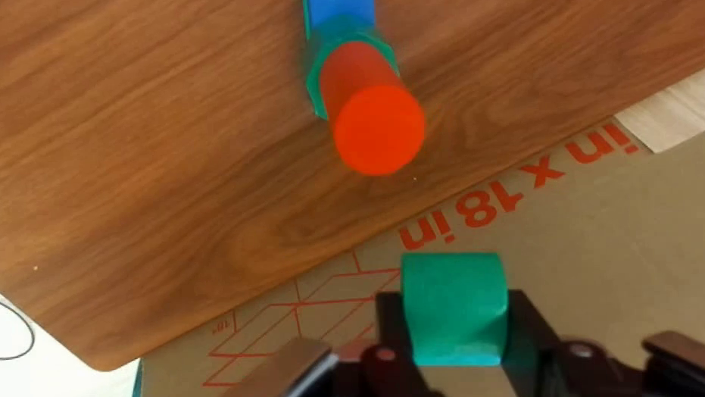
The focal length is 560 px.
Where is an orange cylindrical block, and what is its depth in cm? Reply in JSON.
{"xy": [375, 114], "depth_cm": 17.6}
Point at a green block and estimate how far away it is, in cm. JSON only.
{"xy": [452, 282], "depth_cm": 15.8}
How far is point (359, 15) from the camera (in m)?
0.252
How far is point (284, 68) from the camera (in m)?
0.303
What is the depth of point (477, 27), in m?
0.304
